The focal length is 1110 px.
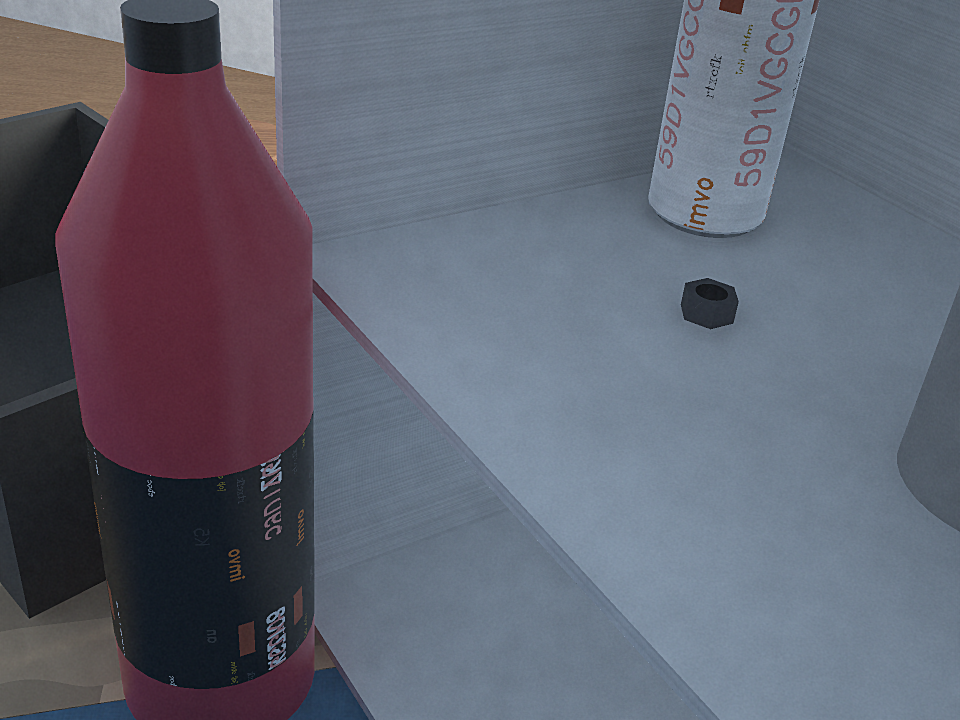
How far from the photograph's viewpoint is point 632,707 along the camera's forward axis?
1.695 ft

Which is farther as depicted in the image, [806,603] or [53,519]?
[53,519]

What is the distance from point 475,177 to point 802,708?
27.7 centimetres

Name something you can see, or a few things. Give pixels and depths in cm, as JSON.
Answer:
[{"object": "nut", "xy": [709, 303], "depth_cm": 42.1}]

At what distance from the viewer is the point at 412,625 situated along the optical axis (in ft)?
1.795

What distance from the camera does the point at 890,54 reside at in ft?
1.685

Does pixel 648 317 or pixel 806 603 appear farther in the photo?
pixel 648 317

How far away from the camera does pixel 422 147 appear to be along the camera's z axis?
1.510 ft

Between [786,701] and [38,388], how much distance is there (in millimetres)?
539

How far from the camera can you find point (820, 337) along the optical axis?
1.401ft

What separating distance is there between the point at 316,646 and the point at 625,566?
0.267 metres

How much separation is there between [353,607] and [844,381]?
27.2 cm

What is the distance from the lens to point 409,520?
0.580 m

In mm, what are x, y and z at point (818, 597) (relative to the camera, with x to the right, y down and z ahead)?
(95, 67, 312)

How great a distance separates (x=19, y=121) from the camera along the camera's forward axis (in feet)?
2.395

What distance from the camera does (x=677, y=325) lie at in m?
0.426

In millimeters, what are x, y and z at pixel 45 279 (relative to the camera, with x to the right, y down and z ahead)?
(-309, -57, 790)

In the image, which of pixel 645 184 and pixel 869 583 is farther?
pixel 645 184
